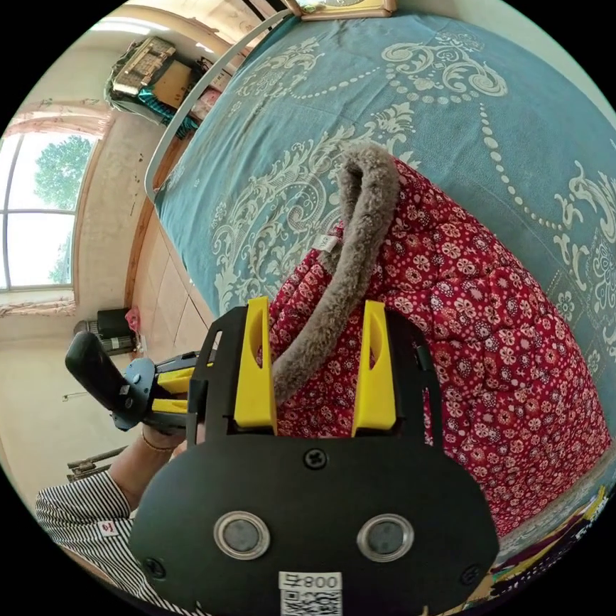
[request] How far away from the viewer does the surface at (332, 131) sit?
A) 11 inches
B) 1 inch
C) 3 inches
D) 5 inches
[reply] A)
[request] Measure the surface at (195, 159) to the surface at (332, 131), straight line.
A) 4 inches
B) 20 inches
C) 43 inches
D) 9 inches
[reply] B)
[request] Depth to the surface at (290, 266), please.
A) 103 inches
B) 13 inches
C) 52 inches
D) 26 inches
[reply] B)
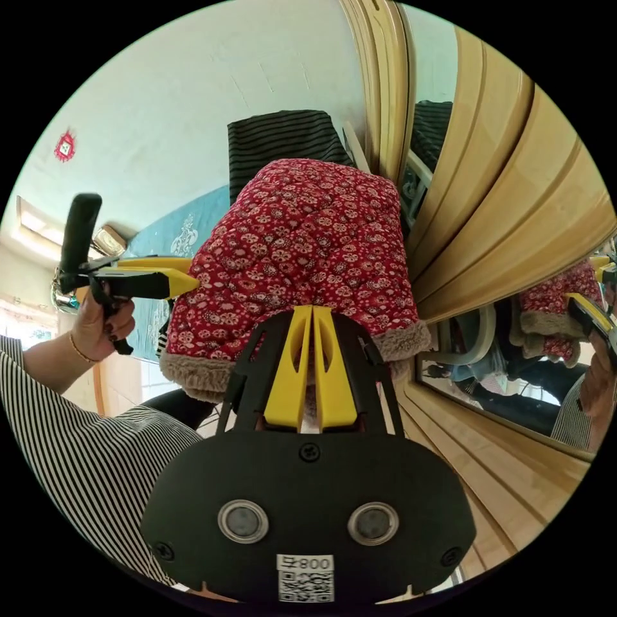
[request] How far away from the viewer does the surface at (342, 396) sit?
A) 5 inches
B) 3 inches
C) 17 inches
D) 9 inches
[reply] B)
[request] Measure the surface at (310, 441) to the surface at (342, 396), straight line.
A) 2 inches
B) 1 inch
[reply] B)
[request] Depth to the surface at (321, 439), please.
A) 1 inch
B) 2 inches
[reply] B)
